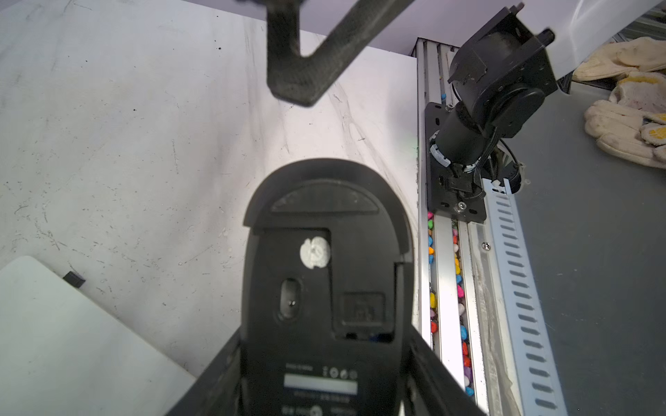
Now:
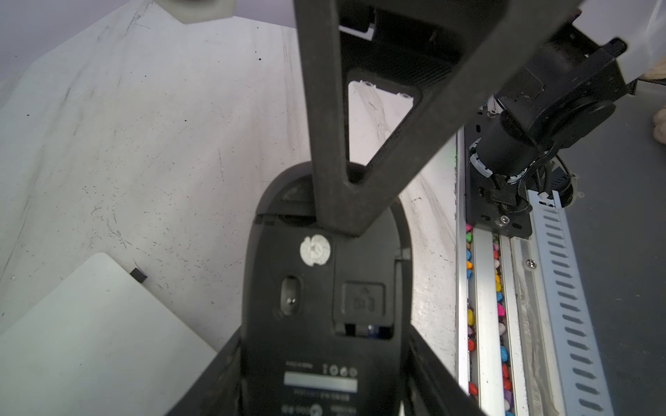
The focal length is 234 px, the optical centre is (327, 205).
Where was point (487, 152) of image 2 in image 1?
[445, 143]
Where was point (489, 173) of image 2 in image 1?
[447, 162]
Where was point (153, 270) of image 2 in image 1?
[93, 272]
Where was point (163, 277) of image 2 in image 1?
[106, 280]
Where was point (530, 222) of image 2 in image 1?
[484, 208]
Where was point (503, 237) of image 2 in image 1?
[461, 223]
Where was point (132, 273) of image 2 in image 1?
[66, 277]
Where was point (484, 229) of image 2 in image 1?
[443, 215]
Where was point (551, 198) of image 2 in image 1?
[502, 185]
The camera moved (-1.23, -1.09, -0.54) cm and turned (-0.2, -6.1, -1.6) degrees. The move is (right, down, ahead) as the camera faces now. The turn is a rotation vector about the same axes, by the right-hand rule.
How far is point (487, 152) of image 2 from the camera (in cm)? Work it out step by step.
Match in image 1: (445, 143)
Lens distortion: small
Corrected for the turn = (445, 143) rotated by (0.2, 6.1, 1.6) degrees = (480, 142)
Parallax in y = 142 - 152 = -10 px
Pixels from centre = 142 - 205 = -63 px
Depth = (focal length × move down - pixels from centre × move ahead) / parallax = (234 × (-1.09) - (-63) × (-0.54)) / (-10) = (-255.06 - 34.02) / (-10) = -289.08 / (-10) = 28.9 cm
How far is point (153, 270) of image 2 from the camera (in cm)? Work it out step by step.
Match in image 1: (93, 272)
Lens distortion: small
Corrected for the turn = (93, 272) rotated by (0.2, 6.1, 1.6) degrees = (137, 259)
Parallax in x = 137 - 153 = -16 px
Pixels from centre = 137 - 327 = -190 px
Depth = (focal length × move right - pixels from centre × move ahead) / parallax = (234 × (-1.23) - (-190) × (-0.54)) / (-16) = (-287.82 - 102.6) / (-16) = -390.42 / (-16) = 24.4 cm
